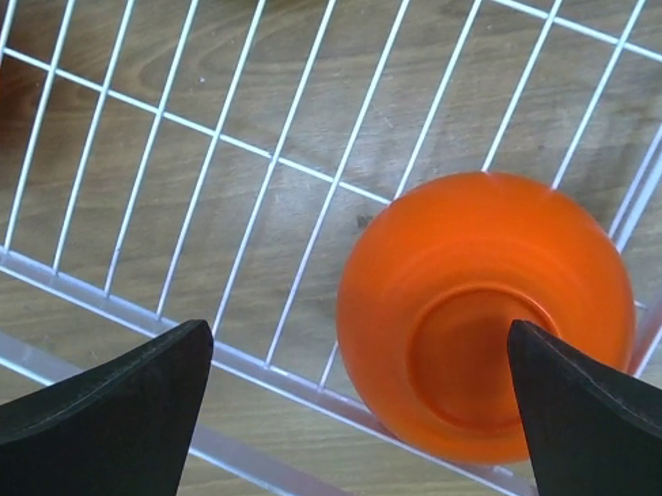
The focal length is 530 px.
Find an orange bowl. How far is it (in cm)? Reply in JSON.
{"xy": [475, 253], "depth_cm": 16.2}
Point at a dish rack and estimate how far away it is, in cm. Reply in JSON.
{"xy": [311, 386], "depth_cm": 27.3}
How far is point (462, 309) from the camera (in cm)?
15.7
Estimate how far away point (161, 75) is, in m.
0.263
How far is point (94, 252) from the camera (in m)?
0.283
